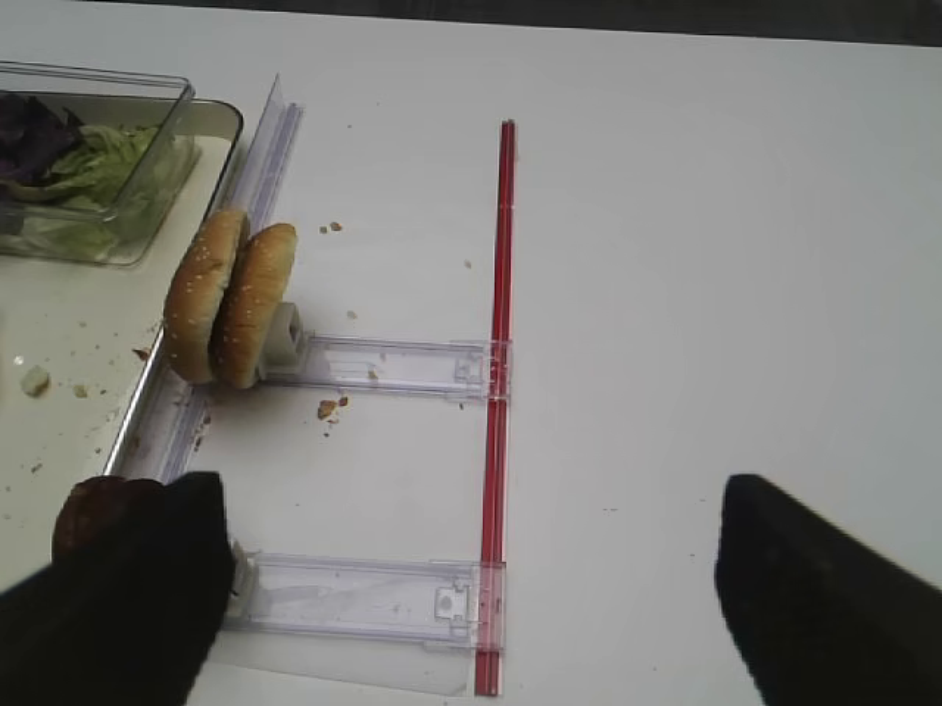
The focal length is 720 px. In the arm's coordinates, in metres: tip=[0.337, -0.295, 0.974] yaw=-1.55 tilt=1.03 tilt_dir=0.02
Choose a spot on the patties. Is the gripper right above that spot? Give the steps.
Patties: at (93, 515)
Going straight down, the gripper lands: below the image
Offset right in the image ≈ -0.152 m
Offset up in the image ≈ 0.073 m
Image right, in the arm's axes = (cos(yaw), sin(yaw)) = (cos(-1.55), sin(-1.55)) = (0.021, -1.000)
Image up, in the arm's axes = (-sin(yaw), cos(yaw)) = (1.000, 0.021)
Move = offset right × image right + offset up × image up = -0.152 × (0.021, -1.000) + 0.073 × (1.000, 0.021) = (0.070, 0.154) m
New position = tip + move = (0.337, -0.295) + (0.070, 0.154) = (0.407, -0.141) m
Distance to move = √(0.070² + 0.154²) = 0.169 m
Lined up (within 0.02 m)? 0.169 ≥ 0.02, so no
